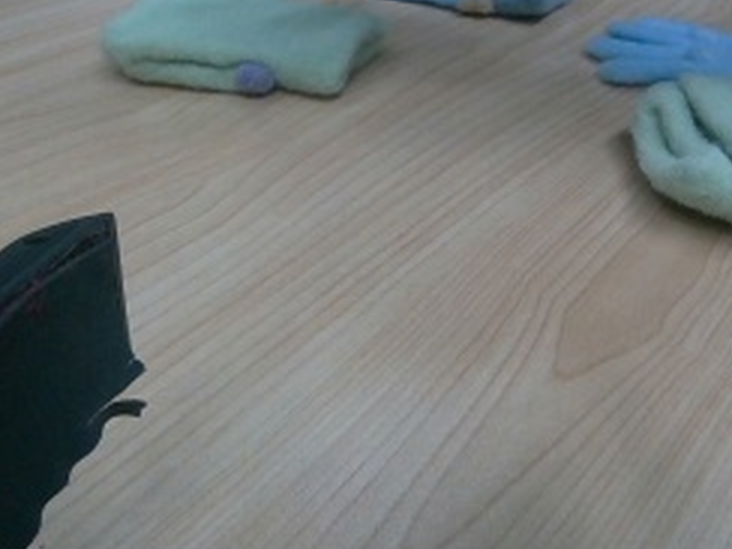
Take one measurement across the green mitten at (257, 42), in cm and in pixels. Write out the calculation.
True span ~ 11.2 cm
Endpoints: (110, 25), (372, 56)
Span in the image = sqrt((372 - 110)**2 + (56 - 25)**2) = 264 px
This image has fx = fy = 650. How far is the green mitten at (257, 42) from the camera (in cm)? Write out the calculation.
Depth = focal length * true span / span in the image = 650 * 11.2 / 264 = 27.6 cm
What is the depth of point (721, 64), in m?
0.274
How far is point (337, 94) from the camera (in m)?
0.275
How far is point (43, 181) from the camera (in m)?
0.223
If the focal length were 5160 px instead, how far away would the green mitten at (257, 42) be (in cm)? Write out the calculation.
Depth = focal length * true span / span in the image = 5160 * 11.2 / 264 = 218.9 cm
